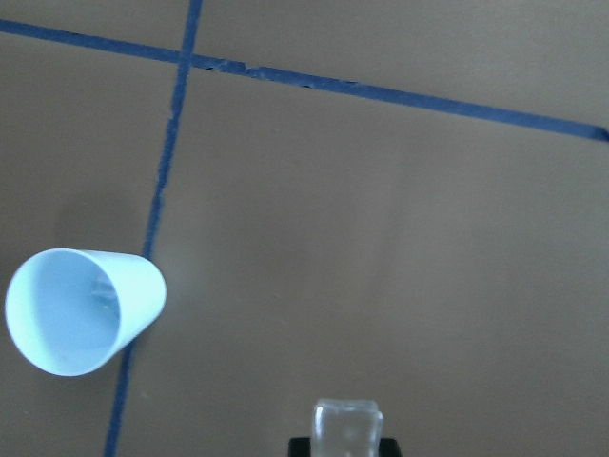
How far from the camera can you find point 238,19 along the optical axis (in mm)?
334

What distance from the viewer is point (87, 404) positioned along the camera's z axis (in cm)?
35.3

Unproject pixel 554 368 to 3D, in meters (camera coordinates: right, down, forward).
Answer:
(0.177, 0.101, 0.313)

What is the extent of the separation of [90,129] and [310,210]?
187 millimetres

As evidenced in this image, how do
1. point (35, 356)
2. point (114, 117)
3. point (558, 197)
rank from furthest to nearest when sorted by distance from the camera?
point (114, 117)
point (558, 197)
point (35, 356)

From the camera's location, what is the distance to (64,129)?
1.155 feet

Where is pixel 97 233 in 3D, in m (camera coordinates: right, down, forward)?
(-0.166, 0.005, 0.351)

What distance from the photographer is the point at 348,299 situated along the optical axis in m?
0.329

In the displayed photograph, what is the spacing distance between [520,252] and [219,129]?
24.0 centimetres

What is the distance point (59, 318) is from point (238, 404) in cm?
14.4

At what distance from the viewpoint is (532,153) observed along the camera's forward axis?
31.2 centimetres

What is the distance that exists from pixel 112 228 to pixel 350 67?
0.222m

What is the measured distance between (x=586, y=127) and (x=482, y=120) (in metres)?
0.070

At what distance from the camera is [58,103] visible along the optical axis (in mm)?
352

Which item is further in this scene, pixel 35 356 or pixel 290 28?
pixel 290 28

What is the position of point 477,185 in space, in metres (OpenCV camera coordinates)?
(0.123, -0.030, 0.317)

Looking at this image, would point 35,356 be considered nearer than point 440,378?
Yes

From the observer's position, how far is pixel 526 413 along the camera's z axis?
1.035 ft

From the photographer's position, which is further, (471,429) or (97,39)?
(97,39)

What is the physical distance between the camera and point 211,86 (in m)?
0.338

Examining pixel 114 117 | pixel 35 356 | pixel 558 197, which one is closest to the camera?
pixel 35 356

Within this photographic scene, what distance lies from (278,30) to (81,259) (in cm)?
21.9

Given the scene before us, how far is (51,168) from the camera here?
35.4cm
